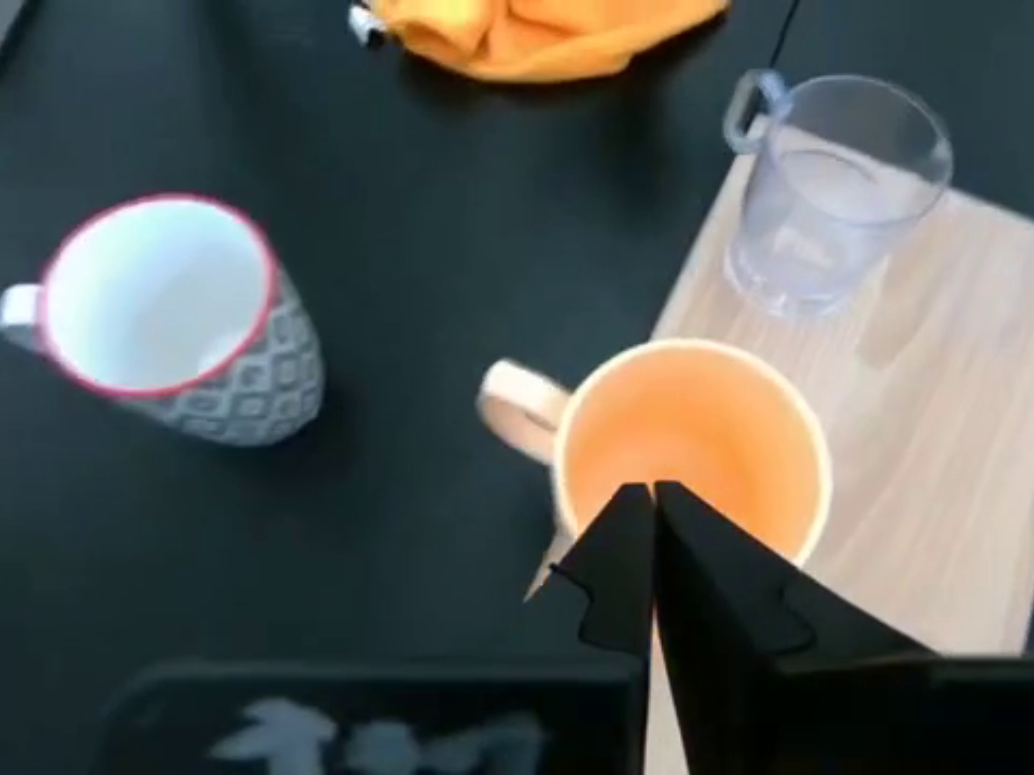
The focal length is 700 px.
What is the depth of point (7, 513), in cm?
32.9
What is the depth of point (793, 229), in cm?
28.2
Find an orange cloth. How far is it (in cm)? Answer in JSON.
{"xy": [522, 41], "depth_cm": 43.2}
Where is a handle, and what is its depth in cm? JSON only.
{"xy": [522, 401], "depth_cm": 23.3}
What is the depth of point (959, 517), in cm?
31.0
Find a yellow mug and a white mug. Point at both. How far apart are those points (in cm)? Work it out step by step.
Yellow mug: pixel (686, 412), depth ≈ 25.4 cm
White mug: pixel (162, 315), depth ≈ 25.6 cm
Gap across the image ≈ 19.6 cm
Depth gap = 25.6 − 25.4 = 0.2 cm
Total distance = √(gap across the image² + depth gap²) = √(19.6² + 0.2²) = 19.6 cm
